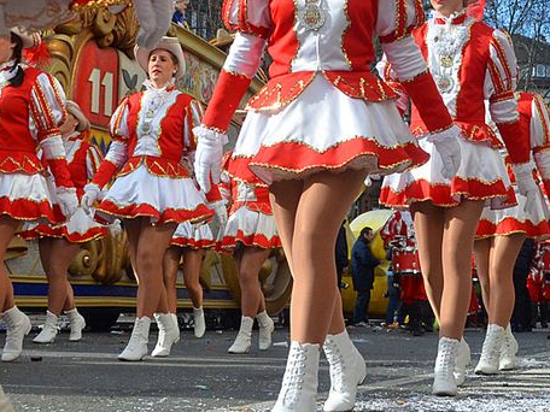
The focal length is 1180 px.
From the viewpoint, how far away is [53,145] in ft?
26.3

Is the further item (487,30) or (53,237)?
(53,237)

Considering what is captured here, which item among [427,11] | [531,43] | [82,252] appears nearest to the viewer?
[427,11]

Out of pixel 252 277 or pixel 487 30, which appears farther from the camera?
pixel 252 277

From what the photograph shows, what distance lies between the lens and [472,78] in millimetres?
6933

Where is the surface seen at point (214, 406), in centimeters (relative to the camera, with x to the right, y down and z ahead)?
(-27, 88, 523)

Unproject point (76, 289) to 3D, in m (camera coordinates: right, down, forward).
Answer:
(-2.31, 0.98, 13.69)

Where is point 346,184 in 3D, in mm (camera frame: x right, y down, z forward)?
(281, -84, 4692)

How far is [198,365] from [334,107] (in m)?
3.94

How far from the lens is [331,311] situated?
4.71 metres

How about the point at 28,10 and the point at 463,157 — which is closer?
the point at 28,10

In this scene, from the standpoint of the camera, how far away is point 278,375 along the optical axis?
7.55 metres

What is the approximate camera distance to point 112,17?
46.5 ft

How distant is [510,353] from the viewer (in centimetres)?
846

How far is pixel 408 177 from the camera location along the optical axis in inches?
259

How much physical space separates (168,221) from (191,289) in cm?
388

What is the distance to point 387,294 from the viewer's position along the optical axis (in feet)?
66.4

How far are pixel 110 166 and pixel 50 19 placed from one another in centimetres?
688

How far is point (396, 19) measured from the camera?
199 inches

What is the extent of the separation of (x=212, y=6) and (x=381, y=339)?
1691cm

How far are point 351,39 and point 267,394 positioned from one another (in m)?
2.01

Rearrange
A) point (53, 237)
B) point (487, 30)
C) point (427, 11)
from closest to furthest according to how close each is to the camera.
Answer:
point (487, 30) < point (427, 11) < point (53, 237)

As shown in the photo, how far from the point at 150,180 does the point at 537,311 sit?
1421 cm
